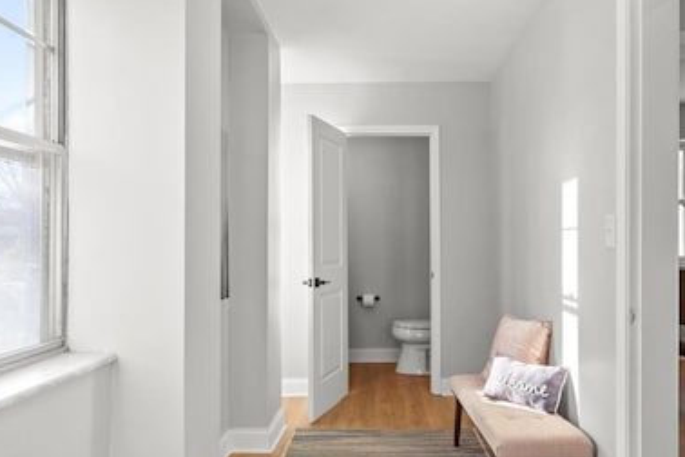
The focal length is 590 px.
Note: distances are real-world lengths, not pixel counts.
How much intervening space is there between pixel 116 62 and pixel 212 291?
2.83 ft

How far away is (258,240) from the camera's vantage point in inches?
133

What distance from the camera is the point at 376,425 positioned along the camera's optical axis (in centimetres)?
377

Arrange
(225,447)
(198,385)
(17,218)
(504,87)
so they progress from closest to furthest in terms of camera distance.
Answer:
(17,218), (198,385), (225,447), (504,87)

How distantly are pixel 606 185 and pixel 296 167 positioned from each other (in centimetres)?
286

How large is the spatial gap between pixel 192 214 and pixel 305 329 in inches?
109

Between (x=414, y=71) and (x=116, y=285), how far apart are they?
312 cm

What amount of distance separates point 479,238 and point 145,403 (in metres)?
3.23

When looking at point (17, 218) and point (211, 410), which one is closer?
point (17, 218)

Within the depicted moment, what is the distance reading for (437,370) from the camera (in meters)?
4.52

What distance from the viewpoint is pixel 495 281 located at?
14.8ft

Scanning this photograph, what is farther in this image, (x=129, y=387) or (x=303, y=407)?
(x=303, y=407)

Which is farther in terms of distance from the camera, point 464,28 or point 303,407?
point 303,407

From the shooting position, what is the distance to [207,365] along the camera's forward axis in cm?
217

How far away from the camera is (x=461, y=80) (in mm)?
4642

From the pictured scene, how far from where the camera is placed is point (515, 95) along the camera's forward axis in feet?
12.4

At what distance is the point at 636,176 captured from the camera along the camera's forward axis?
1.96m

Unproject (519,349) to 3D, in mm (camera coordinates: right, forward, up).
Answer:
(970, 3153, -663)

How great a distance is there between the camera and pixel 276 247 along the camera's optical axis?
357 cm

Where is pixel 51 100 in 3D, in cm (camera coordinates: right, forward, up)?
(-93, 193, 40)

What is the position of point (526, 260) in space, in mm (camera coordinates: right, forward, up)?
(1121, 3516, -196)

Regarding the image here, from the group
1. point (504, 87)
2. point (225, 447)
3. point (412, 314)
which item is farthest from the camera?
point (412, 314)

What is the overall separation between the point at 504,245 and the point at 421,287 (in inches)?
70.7
